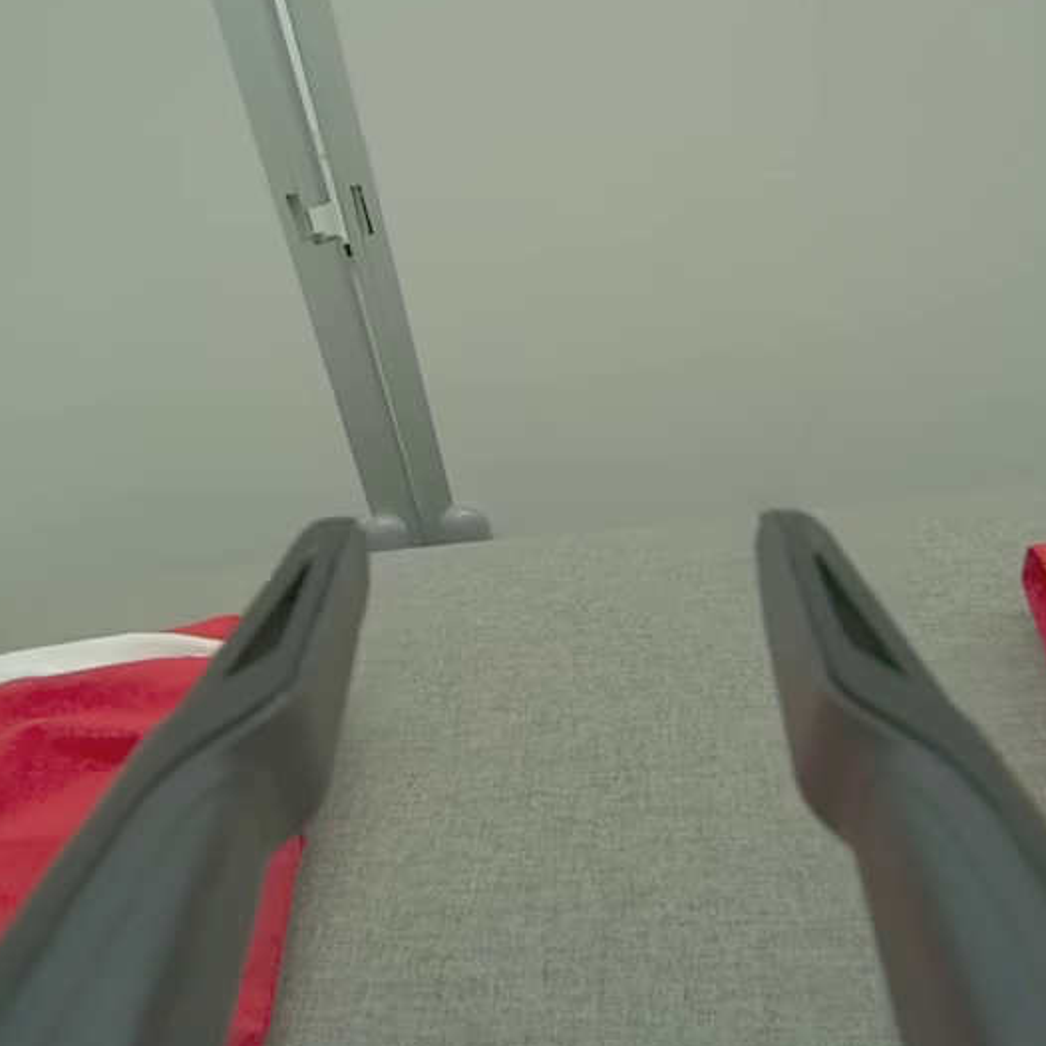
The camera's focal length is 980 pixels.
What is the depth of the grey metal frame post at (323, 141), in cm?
71.8
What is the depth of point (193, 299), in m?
0.757
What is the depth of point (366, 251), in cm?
72.0
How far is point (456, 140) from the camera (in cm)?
67.3
